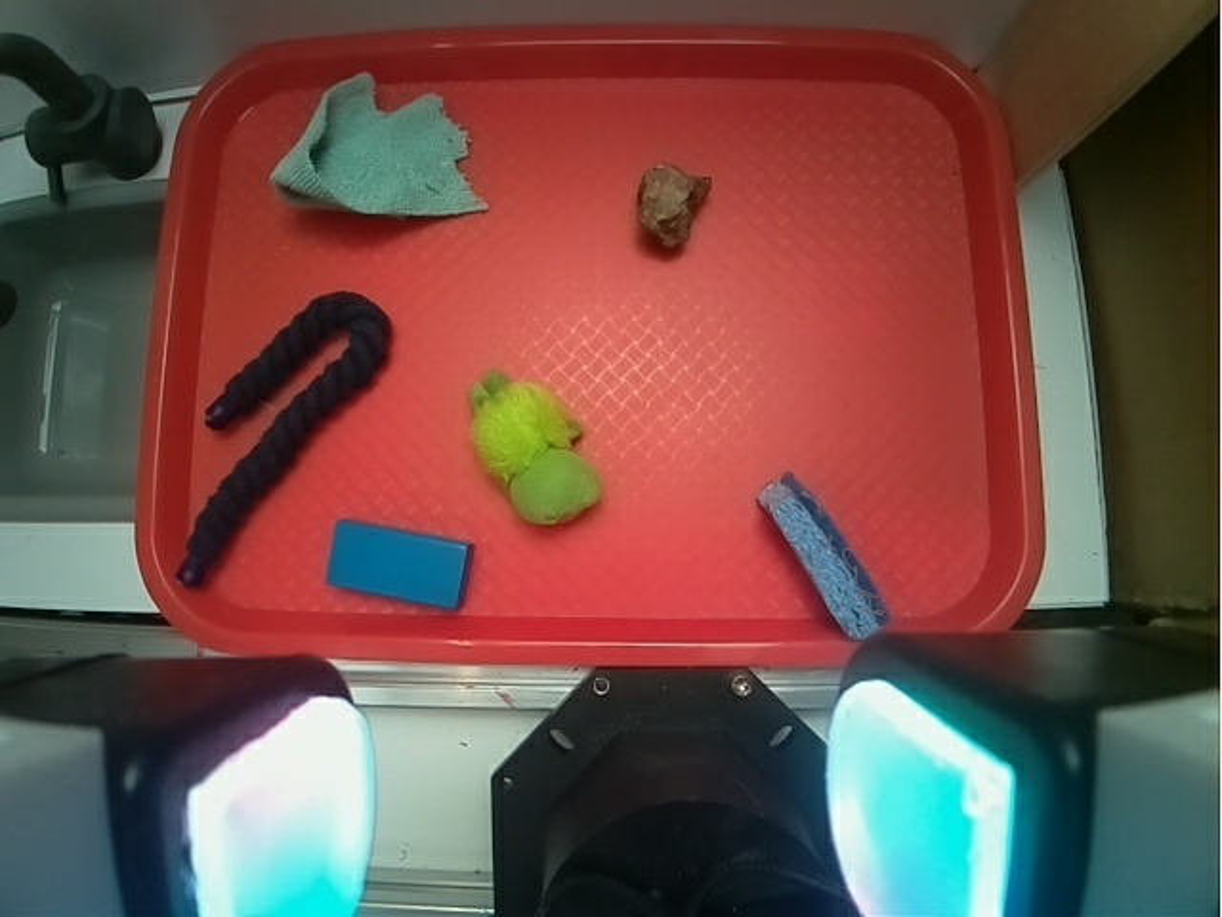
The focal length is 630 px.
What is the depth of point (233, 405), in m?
0.306
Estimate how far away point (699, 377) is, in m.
0.305
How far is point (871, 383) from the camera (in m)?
0.304
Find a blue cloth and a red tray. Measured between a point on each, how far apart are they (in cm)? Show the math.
Blue cloth: pixel (379, 149), depth ≈ 31.1 cm
Red tray: pixel (592, 619), depth ≈ 29.3 cm
Offset in the image plane ≈ 25.5 cm
Depth offset = 31.1 − 29.3 = 1.8 cm
Straight-line distance = √(offset in the image plane² + depth offset²) = √(25.5² + 1.8²) = 25.6 cm
